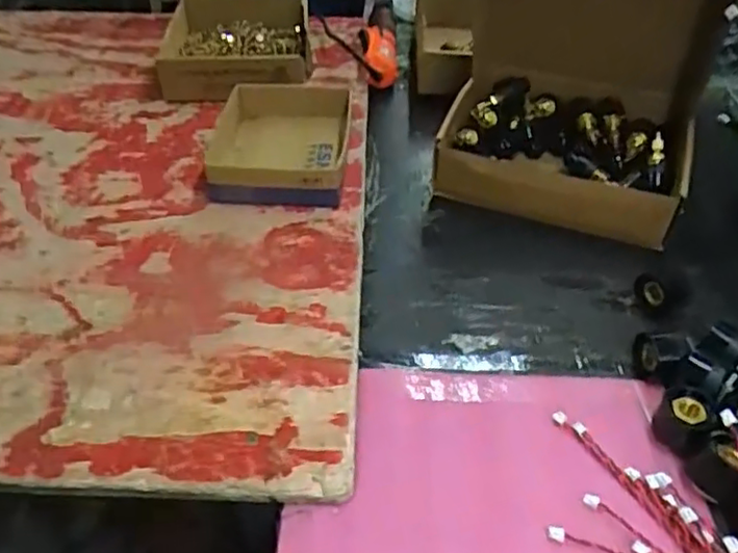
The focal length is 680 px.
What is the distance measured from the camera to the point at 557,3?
75.4cm

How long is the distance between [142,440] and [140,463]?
17mm

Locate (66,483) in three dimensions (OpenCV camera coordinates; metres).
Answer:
(-0.200, 0.137, 0.447)

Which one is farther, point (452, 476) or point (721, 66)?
point (721, 66)

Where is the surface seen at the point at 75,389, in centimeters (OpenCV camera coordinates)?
(-21.7, 8.4, 50.2)

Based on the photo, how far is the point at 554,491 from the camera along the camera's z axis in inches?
17.81

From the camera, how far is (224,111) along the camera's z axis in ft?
2.665

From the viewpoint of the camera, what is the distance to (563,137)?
0.767m

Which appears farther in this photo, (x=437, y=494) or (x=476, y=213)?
(x=476, y=213)

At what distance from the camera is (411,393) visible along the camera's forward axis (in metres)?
0.511

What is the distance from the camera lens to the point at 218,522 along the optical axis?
74.9 centimetres

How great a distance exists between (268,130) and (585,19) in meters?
0.389

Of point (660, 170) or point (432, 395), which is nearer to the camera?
point (432, 395)

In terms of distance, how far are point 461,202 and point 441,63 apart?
0.239m

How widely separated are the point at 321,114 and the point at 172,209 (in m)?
0.231

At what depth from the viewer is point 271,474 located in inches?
17.90

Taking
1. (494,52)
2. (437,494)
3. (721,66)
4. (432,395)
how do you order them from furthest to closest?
(721,66)
(494,52)
(432,395)
(437,494)

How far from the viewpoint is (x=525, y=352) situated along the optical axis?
1.826ft

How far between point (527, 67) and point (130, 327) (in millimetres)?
586

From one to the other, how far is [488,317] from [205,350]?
0.239 m

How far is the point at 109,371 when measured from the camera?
517 millimetres

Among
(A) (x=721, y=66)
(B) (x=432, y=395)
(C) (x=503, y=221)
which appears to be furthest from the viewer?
(A) (x=721, y=66)

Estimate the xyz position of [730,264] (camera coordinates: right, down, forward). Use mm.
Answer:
(347, -11, 647)
